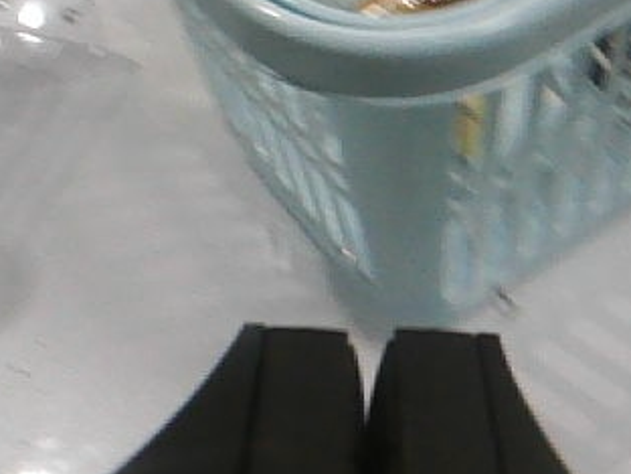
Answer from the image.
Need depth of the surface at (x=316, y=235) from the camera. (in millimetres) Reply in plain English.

From the viewpoint of this photo, the surface at (x=316, y=235) is 438 mm away.

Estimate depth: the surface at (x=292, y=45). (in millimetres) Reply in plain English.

From the lens, the surface at (x=292, y=45) is about 258 mm away.

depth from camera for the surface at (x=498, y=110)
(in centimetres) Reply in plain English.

The z-distance from the camera to the surface at (x=498, y=110) is 30.3 cm.

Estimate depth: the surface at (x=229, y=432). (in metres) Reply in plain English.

The estimated depth of the surface at (x=229, y=432) from the camera is 0.095 m.

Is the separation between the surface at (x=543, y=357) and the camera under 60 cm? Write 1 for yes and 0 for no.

1

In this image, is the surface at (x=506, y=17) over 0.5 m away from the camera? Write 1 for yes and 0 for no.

0

